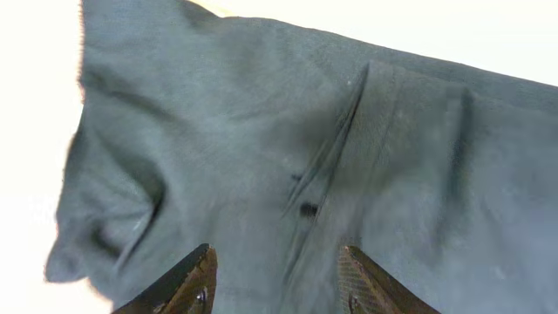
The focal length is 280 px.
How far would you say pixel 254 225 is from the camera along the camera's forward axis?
0.619 feet

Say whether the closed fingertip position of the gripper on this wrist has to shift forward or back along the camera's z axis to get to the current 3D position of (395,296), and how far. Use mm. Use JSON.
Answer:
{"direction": "back", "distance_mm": 35}

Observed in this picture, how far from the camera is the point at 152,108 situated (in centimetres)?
20.7

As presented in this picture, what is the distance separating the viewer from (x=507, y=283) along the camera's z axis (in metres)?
0.141

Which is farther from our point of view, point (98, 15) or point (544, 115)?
point (98, 15)

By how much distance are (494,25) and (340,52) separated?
0.259 ft

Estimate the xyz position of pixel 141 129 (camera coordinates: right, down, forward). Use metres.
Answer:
(-0.100, -0.019, 0.208)

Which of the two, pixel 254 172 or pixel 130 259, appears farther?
pixel 130 259

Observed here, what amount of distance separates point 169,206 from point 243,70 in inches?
4.35

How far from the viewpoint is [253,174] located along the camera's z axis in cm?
18.6

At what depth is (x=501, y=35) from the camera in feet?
0.475

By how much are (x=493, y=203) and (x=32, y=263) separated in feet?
1.203

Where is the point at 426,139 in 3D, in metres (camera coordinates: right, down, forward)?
(0.081, -0.009, 0.152)

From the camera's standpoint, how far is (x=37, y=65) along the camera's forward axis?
24.7cm

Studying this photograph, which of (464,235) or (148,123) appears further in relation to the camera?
(148,123)

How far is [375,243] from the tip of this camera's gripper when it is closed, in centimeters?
8.9

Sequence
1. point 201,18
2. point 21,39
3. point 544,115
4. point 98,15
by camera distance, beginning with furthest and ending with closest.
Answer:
point 21,39 > point 98,15 > point 201,18 > point 544,115

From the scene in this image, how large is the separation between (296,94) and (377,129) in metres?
0.053

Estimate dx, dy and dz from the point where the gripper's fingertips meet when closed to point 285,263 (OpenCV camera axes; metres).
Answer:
(0.006, 0.034, 0.086)

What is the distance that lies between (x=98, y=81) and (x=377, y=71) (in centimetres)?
20.9

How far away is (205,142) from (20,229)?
22.0cm

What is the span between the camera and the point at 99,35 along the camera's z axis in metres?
0.217

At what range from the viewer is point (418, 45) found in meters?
0.157

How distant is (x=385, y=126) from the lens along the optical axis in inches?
6.27

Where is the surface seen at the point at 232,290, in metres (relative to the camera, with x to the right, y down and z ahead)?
(-0.030, 0.092, 0.193)

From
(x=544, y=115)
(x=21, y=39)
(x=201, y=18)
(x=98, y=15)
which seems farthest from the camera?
(x=21, y=39)

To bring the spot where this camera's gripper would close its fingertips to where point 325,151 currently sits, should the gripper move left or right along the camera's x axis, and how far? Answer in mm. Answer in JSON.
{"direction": "right", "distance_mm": 29}
